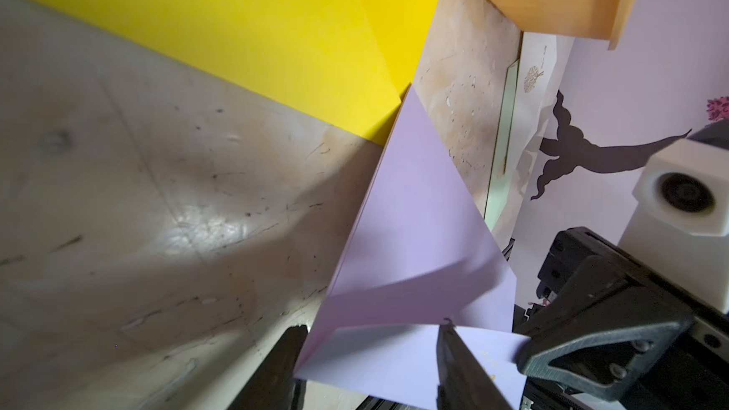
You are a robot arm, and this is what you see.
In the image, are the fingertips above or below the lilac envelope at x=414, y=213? below
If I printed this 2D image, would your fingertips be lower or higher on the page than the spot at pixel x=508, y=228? lower
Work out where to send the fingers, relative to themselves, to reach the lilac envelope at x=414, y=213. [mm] right: 22 mm, up: 19 mm, forward: 47 mm
